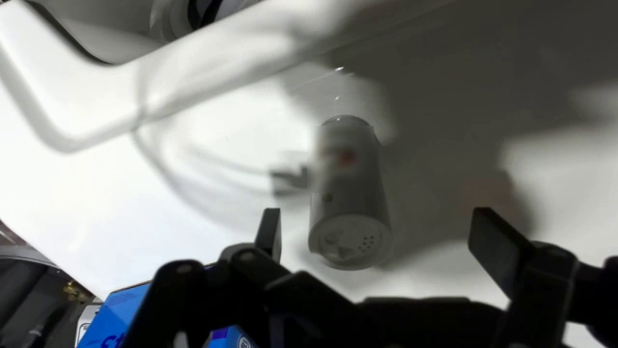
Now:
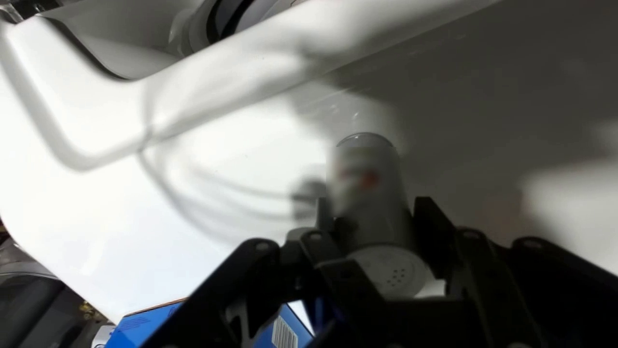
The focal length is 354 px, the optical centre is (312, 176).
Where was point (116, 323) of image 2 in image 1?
[103, 299]
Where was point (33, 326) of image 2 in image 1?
[16, 309]
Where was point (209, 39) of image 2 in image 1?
[191, 24]
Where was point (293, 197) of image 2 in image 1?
[274, 175]
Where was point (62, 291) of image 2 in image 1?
[44, 275]
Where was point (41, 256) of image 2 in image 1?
[28, 235]
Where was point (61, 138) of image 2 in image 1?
[45, 121]
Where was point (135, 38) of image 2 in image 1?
[115, 21]
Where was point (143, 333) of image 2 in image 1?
[130, 307]
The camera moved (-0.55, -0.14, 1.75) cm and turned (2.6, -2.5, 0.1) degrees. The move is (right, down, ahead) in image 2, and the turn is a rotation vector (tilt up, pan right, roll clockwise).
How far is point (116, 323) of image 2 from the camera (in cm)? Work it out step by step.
In image 1: (103, 299)
Lens distortion: small
With the camera's turn undone = (103, 299) rotated by (-2.6, 2.5, -0.1) degrees = (120, 314)
Parallax in y = 314 - 323 = -9 px, too small to triangulate
Depth ≈ 33.9 cm
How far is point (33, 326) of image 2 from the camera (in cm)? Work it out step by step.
In image 1: (16, 309)
Lens distortion: small
With the camera's turn undone = (16, 309) rotated by (-2.6, 2.5, -0.1) degrees = (37, 323)
Parallax in x = 37 - 33 = 4 px, too small to triangulate
Depth ≈ 95.1 cm
